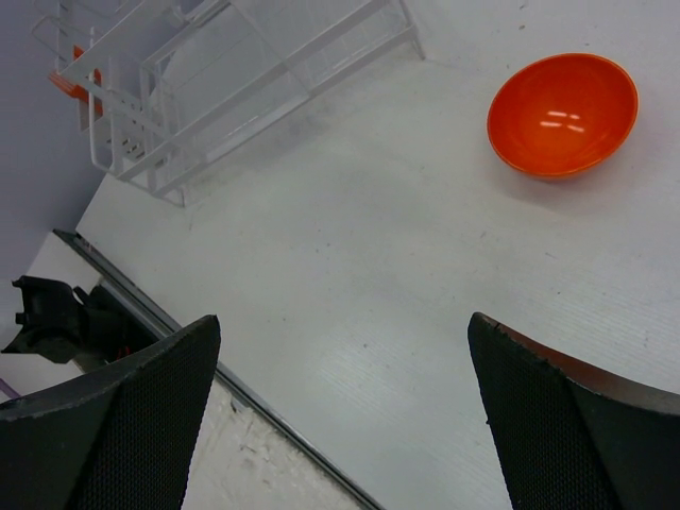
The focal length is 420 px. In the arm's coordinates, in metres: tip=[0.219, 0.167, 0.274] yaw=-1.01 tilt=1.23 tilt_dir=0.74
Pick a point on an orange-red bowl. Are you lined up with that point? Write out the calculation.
Orange-red bowl: pixel (563, 114)
Going straight down, the gripper lands at: (480, 361)
Error right in the picture ≈ 0.097 m
Error up in the picture ≈ 0.207 m
Picture right, in the arm's axes = (cos(yaw), sin(yaw)) = (cos(-1.01), sin(-1.01)) = (0.532, -0.847)
Picture up, in the arm's axes = (-sin(yaw), cos(yaw)) = (0.847, 0.532)
Move = error right × picture right + error up × picture up = 0.097 × (0.532, -0.847) + 0.207 × (0.847, 0.532) = (0.227, 0.028) m
New position = tip + move = (0.219, 0.167) + (0.227, 0.028) = (0.446, 0.195) m
Distance to move = √(0.227² + 0.028²) = 0.229 m
Lined up (within 0.02 m)? 0.229 ≥ 0.02, so no
